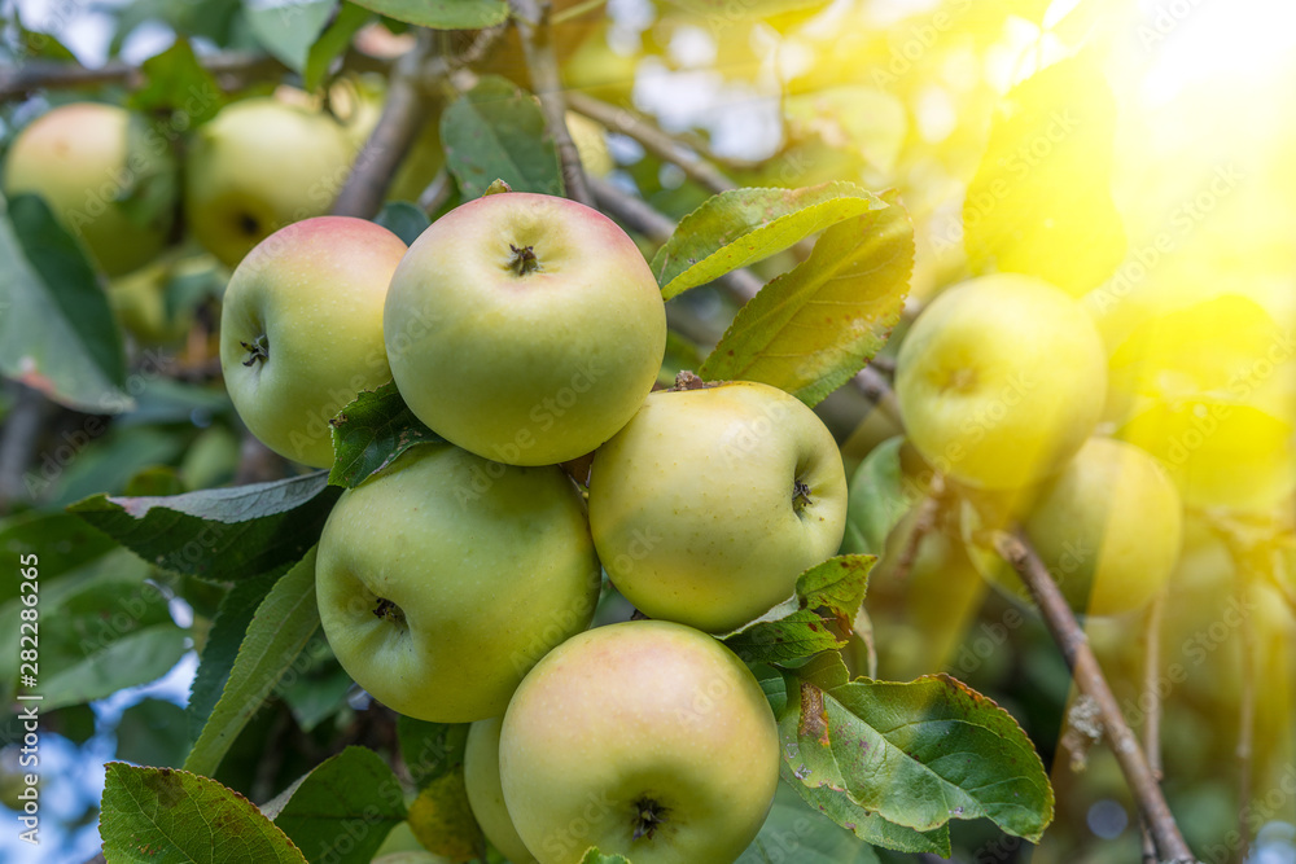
Find which of the green apple seen at (524, 329) and the yellow-green leaf seen at (751, 229) lies farther from the camera. Answer in a sentence.
Answer:
The yellow-green leaf lies farther out.
What is the length of the green leaf seen at (914, 751) at its widest or tallest, whichever is longer? Round it. Tell me briefly.
Answer:
Looks like 3 in.
Before I do anything, I need to know how wide the apple seen at (452, 579) is. Round it. Answer in a sentence.
Answer:
My estimate is 3 in.
Does the green leaf seen at (914, 751) measure less than 0.87 in from side to side? Reply YES or NO.
Answer:
NO.
Estimate the camera's range to the green leaf seen at (914, 751). Round it. Tell me briefly.
Answer:
Close to 13 in.
Work out how far the cluster of apples seen at (1038, 439) is from the camera's viewpoint. Round it. Answer in a sentence.
Answer:
The cluster of apples seen at (1038, 439) sits about 17 in away.
